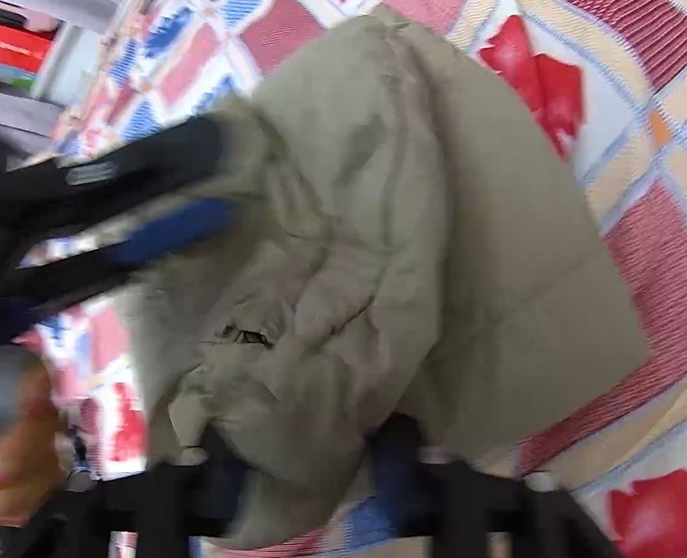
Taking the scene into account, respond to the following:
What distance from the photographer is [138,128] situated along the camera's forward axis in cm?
53.2

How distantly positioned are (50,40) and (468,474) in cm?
152.9

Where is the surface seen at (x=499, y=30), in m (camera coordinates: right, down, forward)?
(0.106, -0.163, 0.189)

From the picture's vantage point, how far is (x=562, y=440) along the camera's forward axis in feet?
0.488

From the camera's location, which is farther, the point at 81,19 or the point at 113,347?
the point at 81,19

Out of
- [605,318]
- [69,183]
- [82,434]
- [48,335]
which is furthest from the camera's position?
[48,335]

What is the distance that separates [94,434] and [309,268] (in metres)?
0.628

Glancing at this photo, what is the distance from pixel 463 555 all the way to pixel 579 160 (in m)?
0.191

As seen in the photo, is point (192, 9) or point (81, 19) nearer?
point (192, 9)

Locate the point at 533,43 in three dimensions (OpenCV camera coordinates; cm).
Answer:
(12.2, -14.6, 17.5)

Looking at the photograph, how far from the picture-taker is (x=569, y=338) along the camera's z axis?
129 millimetres

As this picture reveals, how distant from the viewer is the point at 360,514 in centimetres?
20.6

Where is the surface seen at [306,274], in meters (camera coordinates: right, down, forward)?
(-0.012, -0.002, 0.124)

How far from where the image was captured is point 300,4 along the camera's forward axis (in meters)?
0.346

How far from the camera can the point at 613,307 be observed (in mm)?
123

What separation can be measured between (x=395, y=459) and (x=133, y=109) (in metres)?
0.688

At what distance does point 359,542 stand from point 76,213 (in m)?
0.237

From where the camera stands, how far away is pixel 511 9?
0.179 metres

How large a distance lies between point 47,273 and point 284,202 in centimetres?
12.0

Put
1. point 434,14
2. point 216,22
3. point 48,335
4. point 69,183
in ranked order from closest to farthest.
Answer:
point 69,183
point 434,14
point 216,22
point 48,335

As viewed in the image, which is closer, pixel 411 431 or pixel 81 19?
pixel 411 431

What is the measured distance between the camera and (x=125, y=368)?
1.480ft

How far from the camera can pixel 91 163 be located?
9.0 centimetres
